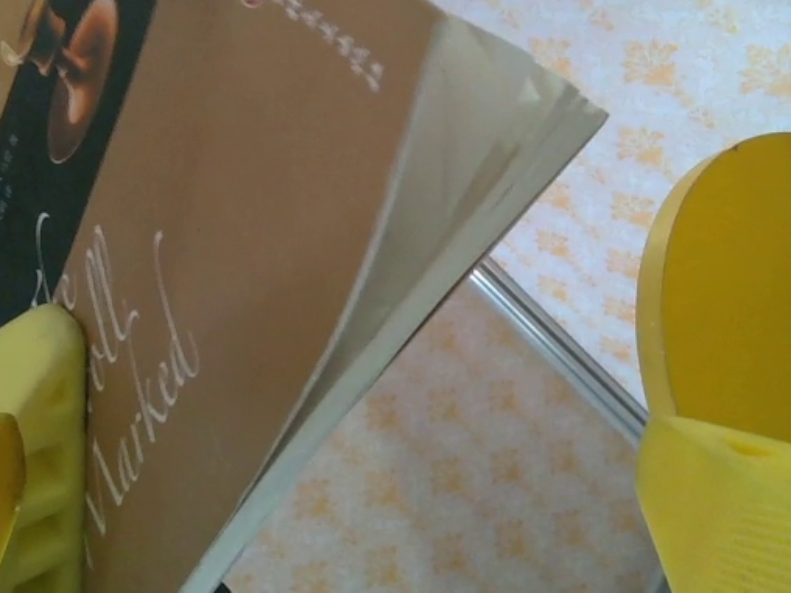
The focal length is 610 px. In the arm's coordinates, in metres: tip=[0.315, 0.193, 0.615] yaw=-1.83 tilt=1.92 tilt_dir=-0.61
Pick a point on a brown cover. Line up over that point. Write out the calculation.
Brown cover: pixel (231, 157)
Where the gripper would land: (332, 443)
Error right in the image ≈ 0.019 m (measured in the arm's xy plane; from this camera angle, the point appears left of the landing spot)
Error up in the image ≈ 0.002 m
Image right, in the arm's axes = (cos(yaw), sin(yaw)) = (cos(-1.83), sin(-1.83)) = (-0.256, -0.967)
Image up, in the arm's axes = (-sin(yaw), cos(yaw)) = (0.967, -0.256)
Move = error right · image right + error up · image up = 0.019 · (-0.256, -0.967) + 0.002 · (0.967, -0.256) = (-0.003, -0.019) m
Goal = tip + move = (0.315, 0.193) + (-0.003, -0.019) = (0.312, 0.174) m
Distance to move = √((-0.003)² + (-0.019)²) = 0.019 m
Lined up before the move (within 0.02 m)? 0.019 < 0.02, so yes
